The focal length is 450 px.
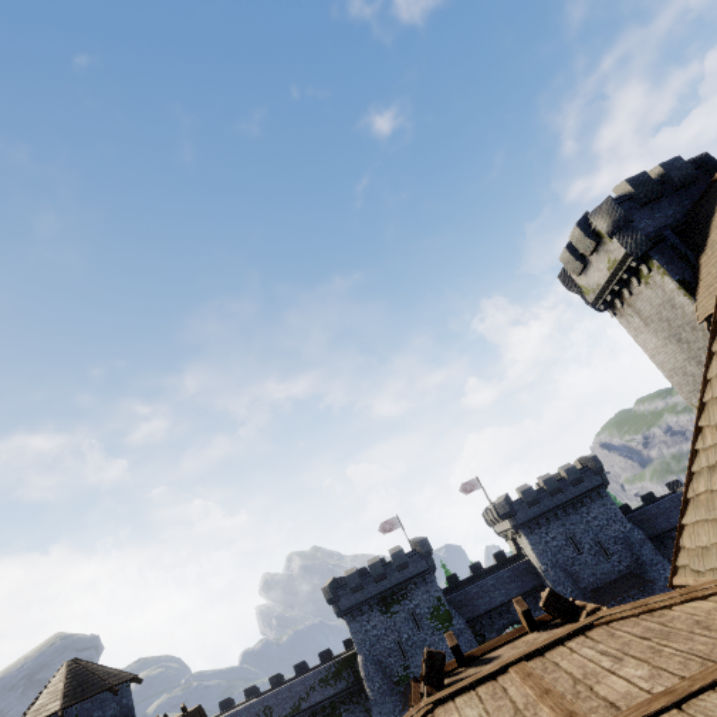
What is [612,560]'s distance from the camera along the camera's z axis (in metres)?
44.5

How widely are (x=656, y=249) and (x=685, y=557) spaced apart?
2382 cm

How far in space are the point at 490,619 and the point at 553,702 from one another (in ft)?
162

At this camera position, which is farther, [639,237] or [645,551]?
[645,551]

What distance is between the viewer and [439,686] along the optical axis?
646cm

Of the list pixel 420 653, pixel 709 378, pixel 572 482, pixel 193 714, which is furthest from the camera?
pixel 572 482

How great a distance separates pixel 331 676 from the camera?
4502 centimetres

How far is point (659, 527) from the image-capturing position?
153 ft

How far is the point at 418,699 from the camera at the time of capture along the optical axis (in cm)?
633

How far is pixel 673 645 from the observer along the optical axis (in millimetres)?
4410

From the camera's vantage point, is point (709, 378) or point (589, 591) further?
point (589, 591)

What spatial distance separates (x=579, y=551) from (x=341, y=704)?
1104 inches

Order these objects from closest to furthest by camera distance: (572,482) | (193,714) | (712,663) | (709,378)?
(712,663)
(709,378)
(193,714)
(572,482)

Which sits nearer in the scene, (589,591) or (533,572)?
(589,591)

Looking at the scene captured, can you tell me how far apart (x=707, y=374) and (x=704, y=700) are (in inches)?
180

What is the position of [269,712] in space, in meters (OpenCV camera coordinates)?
(-8.99, 35.26, 44.29)

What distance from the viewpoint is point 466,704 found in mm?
5427

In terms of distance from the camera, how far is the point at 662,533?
46.3 m

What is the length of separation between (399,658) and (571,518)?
21780mm

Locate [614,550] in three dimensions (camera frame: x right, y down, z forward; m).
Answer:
(24.87, 18.82, 44.87)

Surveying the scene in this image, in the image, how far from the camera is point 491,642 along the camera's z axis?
7.21 meters

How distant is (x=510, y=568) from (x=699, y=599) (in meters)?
48.0

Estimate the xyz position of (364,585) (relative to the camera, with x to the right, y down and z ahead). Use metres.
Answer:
(0.48, 22.97, 45.39)
